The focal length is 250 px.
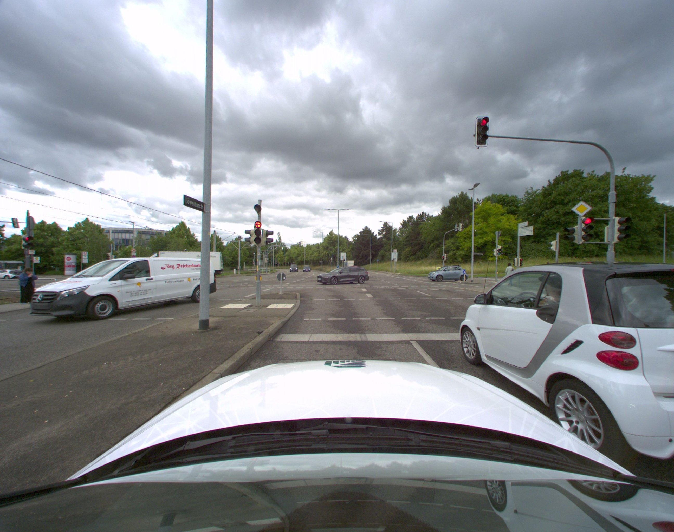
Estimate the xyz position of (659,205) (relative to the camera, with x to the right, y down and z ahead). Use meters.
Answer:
(58.27, -10.65, 46.23)

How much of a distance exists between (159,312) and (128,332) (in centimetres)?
275

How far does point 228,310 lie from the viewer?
843 cm

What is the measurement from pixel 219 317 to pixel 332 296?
5990mm

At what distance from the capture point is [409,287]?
17486 millimetres

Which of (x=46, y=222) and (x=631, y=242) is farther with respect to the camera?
(x=46, y=222)

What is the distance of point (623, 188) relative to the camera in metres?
41.1

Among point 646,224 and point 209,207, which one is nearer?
point 209,207

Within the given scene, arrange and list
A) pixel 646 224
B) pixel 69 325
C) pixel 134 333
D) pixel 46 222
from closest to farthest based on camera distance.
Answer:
pixel 134 333 → pixel 69 325 → pixel 646 224 → pixel 46 222

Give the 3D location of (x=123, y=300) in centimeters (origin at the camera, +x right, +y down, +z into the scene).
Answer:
(-691, 113, 798)

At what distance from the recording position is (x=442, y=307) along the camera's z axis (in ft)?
29.3

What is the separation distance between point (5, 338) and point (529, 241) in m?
60.9

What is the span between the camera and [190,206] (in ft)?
16.2

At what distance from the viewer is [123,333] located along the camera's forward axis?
5807 millimetres

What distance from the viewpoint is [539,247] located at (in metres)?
45.4

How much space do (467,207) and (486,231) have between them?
7958mm

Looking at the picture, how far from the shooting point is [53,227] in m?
56.3

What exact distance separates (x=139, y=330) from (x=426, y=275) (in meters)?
33.9

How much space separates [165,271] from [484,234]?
1991 inches

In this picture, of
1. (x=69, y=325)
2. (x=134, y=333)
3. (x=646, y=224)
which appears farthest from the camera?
(x=646, y=224)

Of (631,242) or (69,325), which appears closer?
(69,325)

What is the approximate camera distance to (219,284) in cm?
1170

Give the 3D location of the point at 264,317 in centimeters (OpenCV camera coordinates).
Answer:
(-218, 147, 714)
